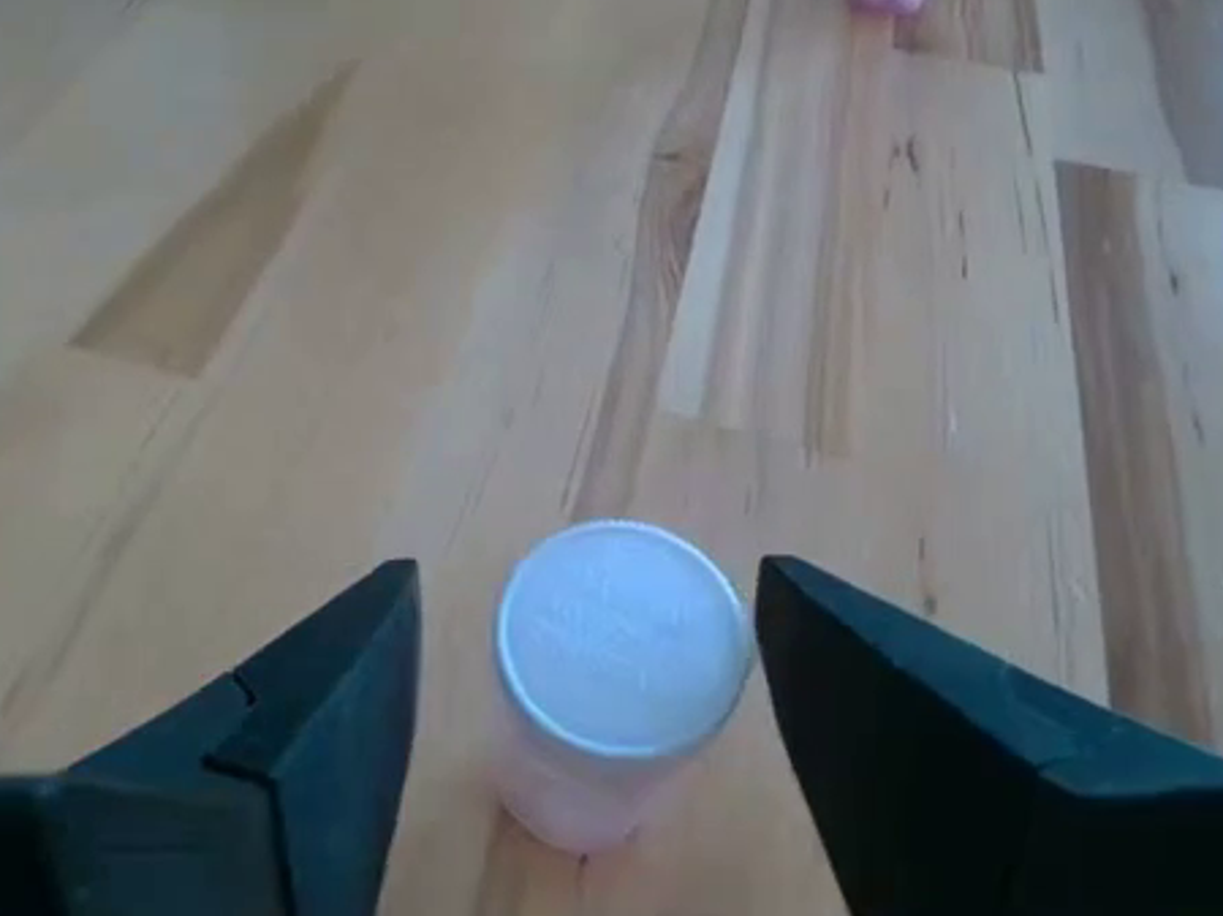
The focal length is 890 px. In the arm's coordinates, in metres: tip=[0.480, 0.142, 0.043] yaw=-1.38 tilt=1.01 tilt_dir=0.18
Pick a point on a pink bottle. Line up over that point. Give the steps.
Pink bottle: pixel (623, 672)
Spot straight below the gripper: (608, 592)
Offset right in the picture ≈ 0.000 m
Offset up in the picture ≈ -0.015 m
Picture right, in the arm's axes = (cos(yaw), sin(yaw)) = (cos(-1.38), sin(-1.38)) = (0.190, -0.982)
Picture up, in the arm's axes = (-sin(yaw), cos(yaw)) = (0.982, 0.190)
Move = offset right * picture right + offset up * picture up = 0.000 * (0.190, -0.982) + (-0.015) * (0.982, 0.190) = (-0.015, -0.003) m
New position = tip + move = (0.480, 0.142) + (-0.015, -0.003) = (0.465, 0.139) m
Length of the move = sqrt((-0.015)^2 + (-0.003)^2) = 0.015 m
Lined up to begin with (within 0.02 m)? 0.015 < 0.02, so yes
